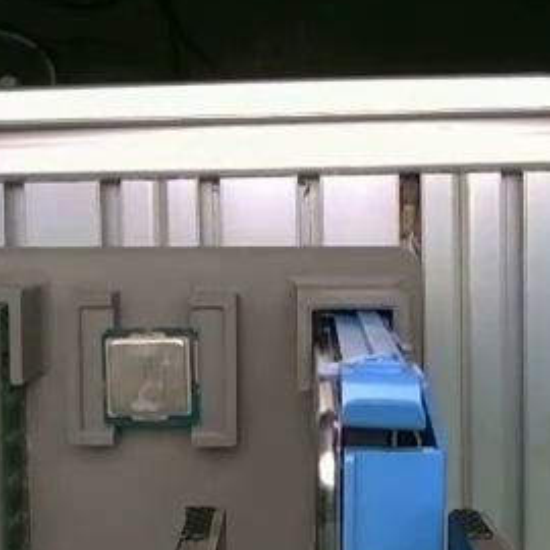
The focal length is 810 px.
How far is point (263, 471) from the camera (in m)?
0.317
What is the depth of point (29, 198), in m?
0.327
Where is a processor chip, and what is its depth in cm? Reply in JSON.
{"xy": [151, 388], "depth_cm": 30.6}
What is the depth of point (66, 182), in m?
0.326
